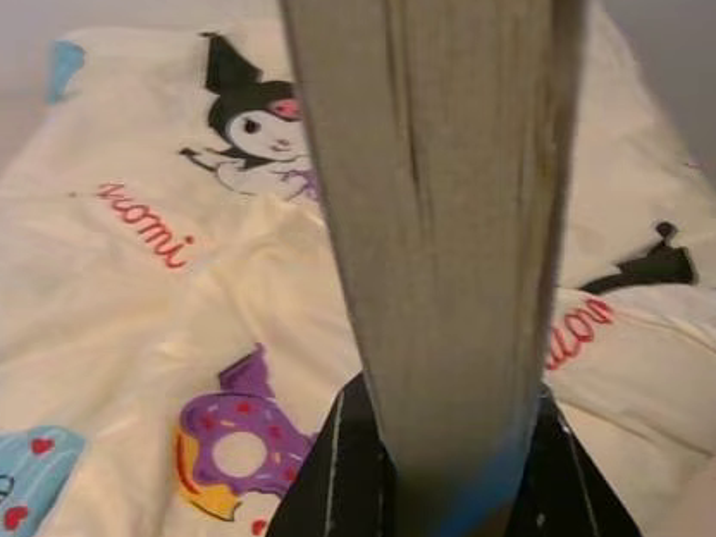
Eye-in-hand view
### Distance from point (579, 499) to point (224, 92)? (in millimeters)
727 mm

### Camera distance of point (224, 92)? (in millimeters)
749 mm

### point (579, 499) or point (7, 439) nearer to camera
point (579, 499)

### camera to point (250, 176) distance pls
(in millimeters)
677 mm

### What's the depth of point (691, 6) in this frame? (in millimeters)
880 mm

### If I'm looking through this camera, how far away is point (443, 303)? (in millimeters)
60 mm

